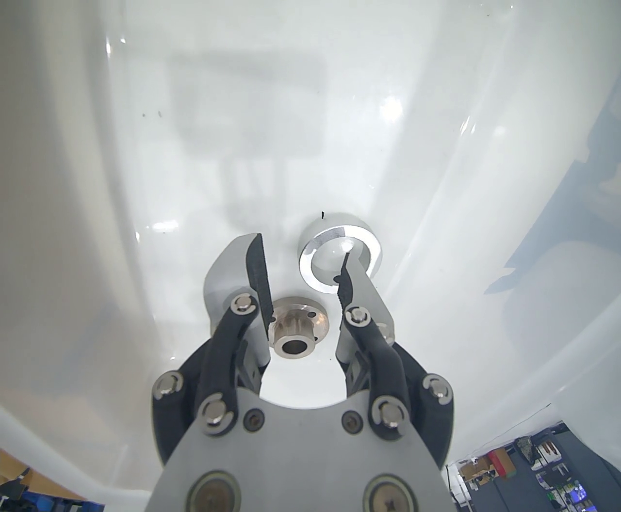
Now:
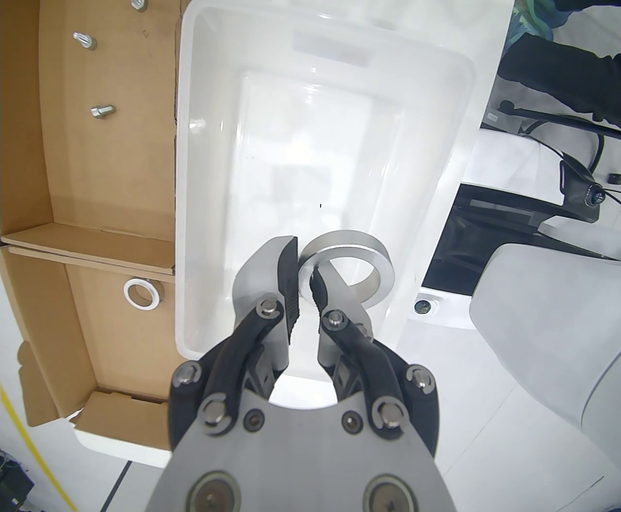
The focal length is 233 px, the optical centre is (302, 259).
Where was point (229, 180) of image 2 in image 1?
[116, 171]
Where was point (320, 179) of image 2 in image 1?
[322, 160]
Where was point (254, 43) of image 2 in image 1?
out of view
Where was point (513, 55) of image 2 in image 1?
out of view
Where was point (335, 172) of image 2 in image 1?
[354, 143]
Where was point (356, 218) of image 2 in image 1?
[388, 232]
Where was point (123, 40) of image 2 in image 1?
out of view
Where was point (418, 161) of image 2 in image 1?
[519, 121]
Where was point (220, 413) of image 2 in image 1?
on the gripper
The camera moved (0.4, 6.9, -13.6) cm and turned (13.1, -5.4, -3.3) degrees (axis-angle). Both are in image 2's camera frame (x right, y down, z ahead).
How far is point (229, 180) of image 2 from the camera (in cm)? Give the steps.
Same point in image 1: (116, 171)
Lens distortion: too large to triangulate
Depth by eye ≈ 26.4 cm
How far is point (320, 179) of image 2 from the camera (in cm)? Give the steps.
Same point in image 1: (322, 160)
Lens distortion: small
Without the rotation = (322, 160) rotated by (-13.1, 5.4, 3.3) degrees = (346, 219)
Disparity in y = 219 - 179 = 40 px
Pixels from centre = 219 - 259 = -40 px
Depth = (focal length · move down - pixels from centre · move ahead) / disparity = (233 · 6.9 - (-40) · (-13.6)) / 40 = (1607.7 - 544) / 40 = 1063.7 / 40 = 26.6 cm
